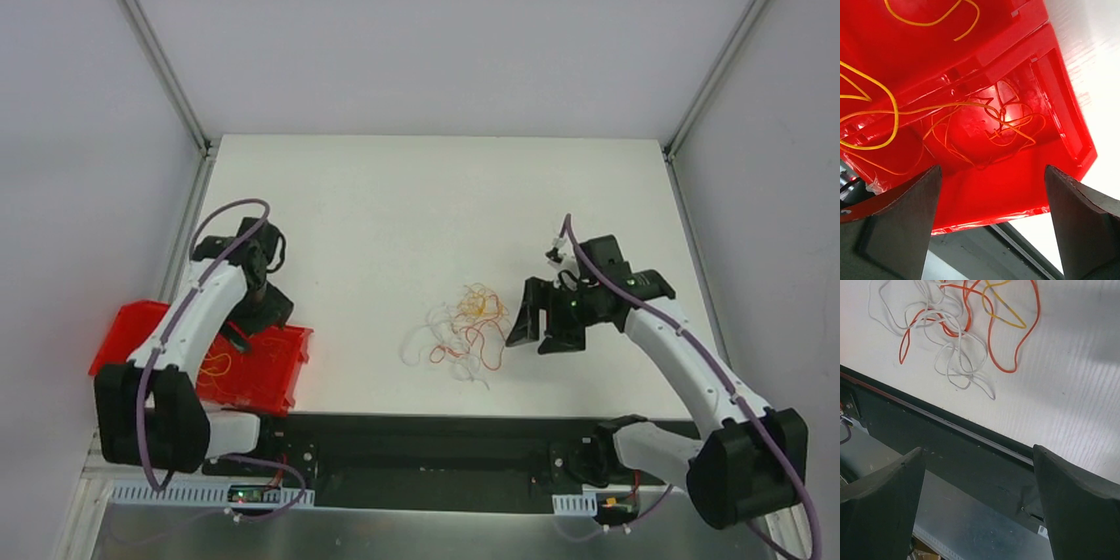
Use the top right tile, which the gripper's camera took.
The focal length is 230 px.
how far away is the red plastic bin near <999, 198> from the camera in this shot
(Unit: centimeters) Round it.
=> approx. 20 cm
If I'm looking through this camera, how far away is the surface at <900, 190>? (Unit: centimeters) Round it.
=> approx. 10 cm
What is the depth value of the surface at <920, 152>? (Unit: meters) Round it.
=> approx. 0.25 m
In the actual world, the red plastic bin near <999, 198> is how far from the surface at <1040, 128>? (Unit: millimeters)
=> approx. 75 mm
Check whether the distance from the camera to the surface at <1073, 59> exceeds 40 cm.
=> no
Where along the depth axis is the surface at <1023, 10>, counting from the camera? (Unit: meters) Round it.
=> approx. 0.13 m
